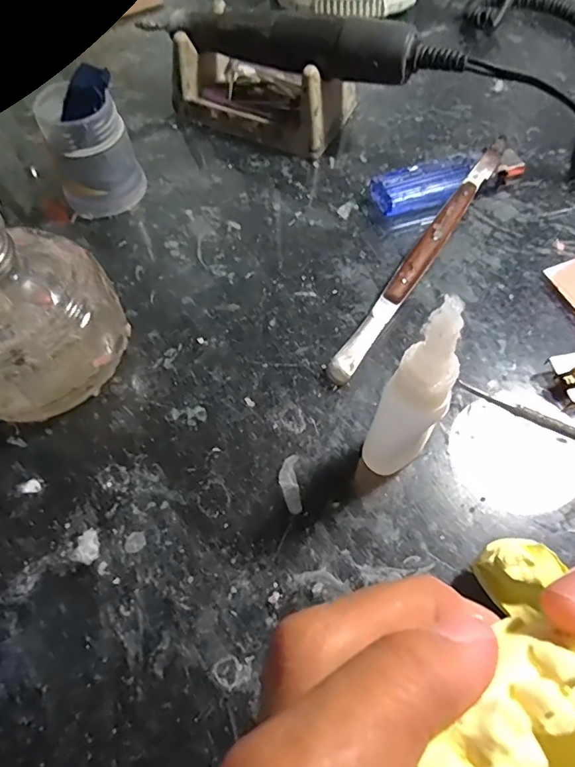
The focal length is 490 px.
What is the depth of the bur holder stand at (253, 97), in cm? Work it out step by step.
Edge pixels: (172, 53), (354, 111)
Physical size parallel to the image plane ≈ 11.3 cm
Size in pixels = √((354 - 172)² + (111 - 53)²) = 191 px
Distance from the camera = focal length × physical size / size in pixels = 490 × 11.3 / 191 = 29.0 cm
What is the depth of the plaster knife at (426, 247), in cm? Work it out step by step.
Edge pixels: (504, 139), (332, 381)
Physical size parallel to the image plane ≈ 14.6 cm
Size in pixels = √((504 - 332)² + (381 - 139)²) = 297 px
Distance from the camera = focal length × physical size / size in pixels = 490 × 14.6 / 297 = 24.1 cm
